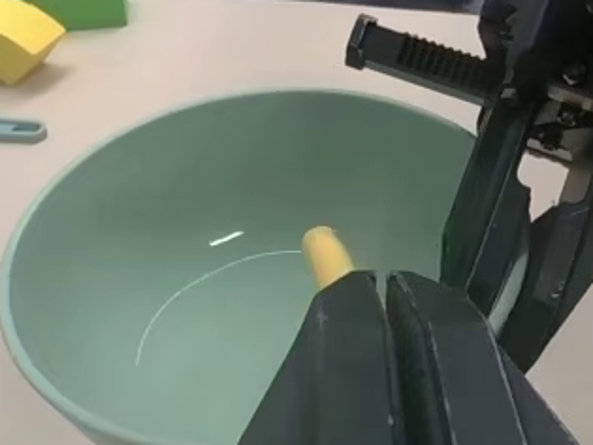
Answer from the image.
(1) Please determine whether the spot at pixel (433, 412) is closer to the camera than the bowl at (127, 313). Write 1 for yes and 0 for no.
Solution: 1
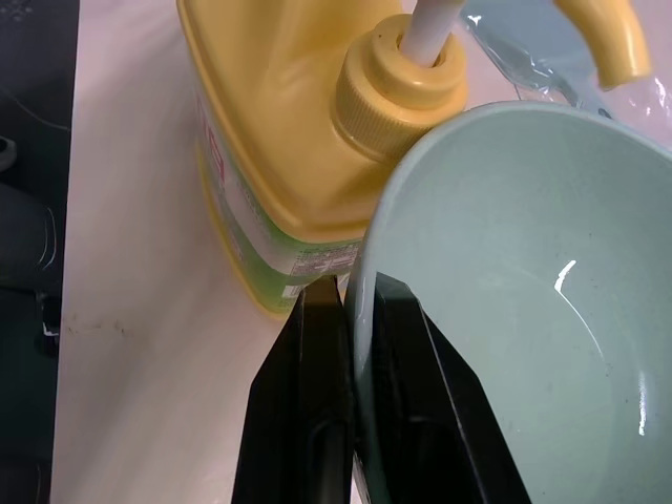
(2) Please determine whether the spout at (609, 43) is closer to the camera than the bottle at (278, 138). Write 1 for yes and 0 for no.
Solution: 1
